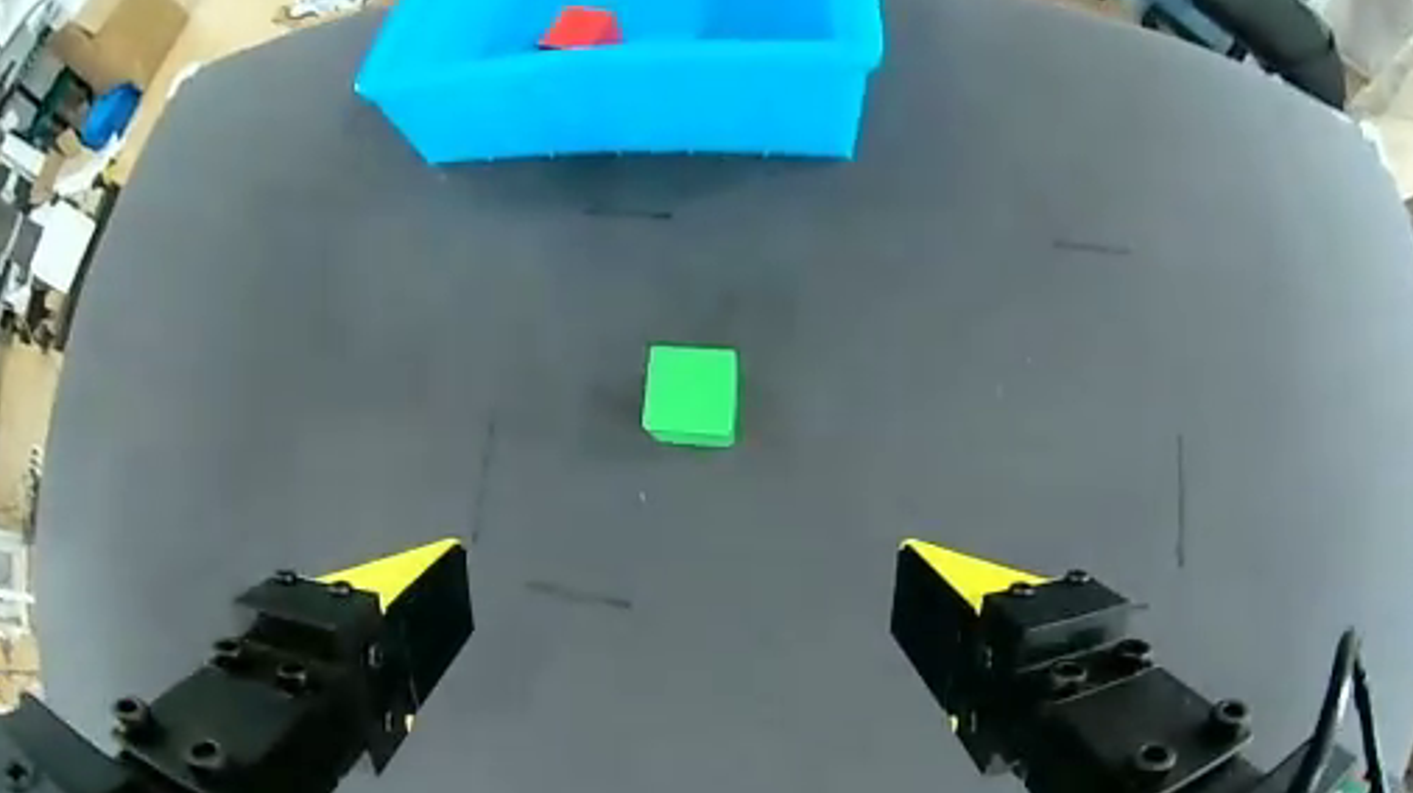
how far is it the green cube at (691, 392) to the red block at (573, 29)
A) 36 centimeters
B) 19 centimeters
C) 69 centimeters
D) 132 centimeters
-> B
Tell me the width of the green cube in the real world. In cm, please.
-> 3 centimeters
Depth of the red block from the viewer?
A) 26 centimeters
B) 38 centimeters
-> A
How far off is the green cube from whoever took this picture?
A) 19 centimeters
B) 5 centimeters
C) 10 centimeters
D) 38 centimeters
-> A
